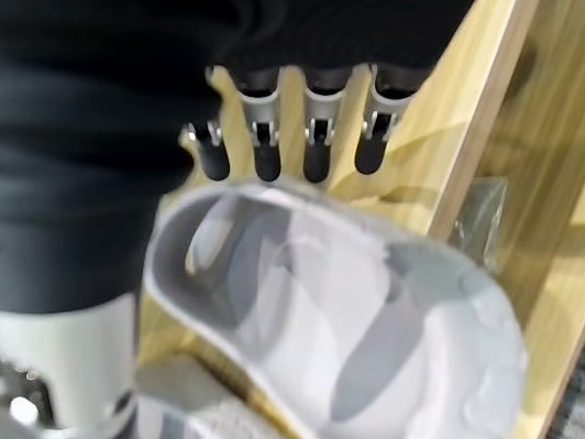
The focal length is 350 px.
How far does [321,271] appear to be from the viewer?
0.557 feet

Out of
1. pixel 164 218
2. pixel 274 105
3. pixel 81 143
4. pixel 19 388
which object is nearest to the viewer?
pixel 81 143

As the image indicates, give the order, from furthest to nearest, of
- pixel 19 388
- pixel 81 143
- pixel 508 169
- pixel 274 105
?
pixel 508 169, pixel 274 105, pixel 19 388, pixel 81 143

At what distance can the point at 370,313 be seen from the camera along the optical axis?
5.87 inches

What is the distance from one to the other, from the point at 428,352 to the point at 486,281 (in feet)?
0.096

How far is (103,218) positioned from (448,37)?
0.072 metres

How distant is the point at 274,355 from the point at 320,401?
0.035 meters

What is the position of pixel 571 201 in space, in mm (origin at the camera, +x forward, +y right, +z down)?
(267, 216, -13)

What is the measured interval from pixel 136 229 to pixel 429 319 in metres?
0.083

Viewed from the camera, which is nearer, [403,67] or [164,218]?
[403,67]

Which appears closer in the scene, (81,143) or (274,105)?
(81,143)

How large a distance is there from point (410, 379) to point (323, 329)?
49 mm

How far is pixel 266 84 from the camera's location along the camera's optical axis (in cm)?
10.8

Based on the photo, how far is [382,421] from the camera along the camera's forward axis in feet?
0.425

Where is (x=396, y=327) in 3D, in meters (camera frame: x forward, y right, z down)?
(0.137, 0.042, 0.044)

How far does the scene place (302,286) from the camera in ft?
0.587

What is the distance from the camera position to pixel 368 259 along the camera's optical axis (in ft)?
0.483

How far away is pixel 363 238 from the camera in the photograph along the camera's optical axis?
117 mm

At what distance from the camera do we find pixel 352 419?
0.141 meters

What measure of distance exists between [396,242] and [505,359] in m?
0.046

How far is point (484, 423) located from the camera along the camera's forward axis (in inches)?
3.71

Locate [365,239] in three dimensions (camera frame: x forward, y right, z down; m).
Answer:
(0.116, 0.025, 0.007)
